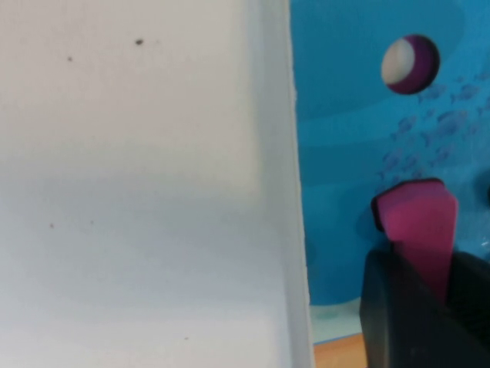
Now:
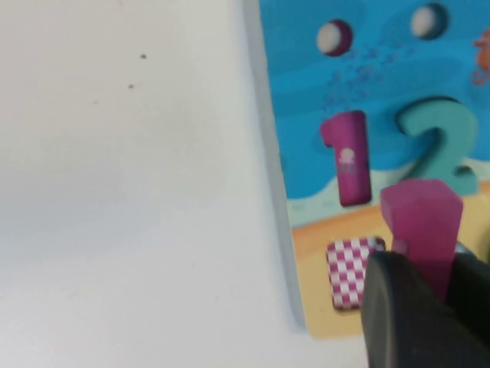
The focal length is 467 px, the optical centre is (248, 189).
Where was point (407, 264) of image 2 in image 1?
on the gripper
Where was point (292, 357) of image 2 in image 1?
out of view
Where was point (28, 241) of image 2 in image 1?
out of view
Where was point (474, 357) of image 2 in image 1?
on the gripper
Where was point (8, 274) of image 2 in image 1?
out of view
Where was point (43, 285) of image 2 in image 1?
out of view
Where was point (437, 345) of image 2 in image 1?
on the gripper
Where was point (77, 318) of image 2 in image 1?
out of view
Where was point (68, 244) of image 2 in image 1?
out of view
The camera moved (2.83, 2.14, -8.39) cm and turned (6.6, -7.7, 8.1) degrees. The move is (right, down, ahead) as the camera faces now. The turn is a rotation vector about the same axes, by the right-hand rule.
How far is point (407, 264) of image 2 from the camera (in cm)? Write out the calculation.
In image 1: it moves with the camera, so can't triangulate
Depth by eye ≈ 10.5 cm
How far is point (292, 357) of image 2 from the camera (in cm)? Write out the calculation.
In image 1: out of view, so can't triangulate
Depth by eye ≈ 23.4 cm
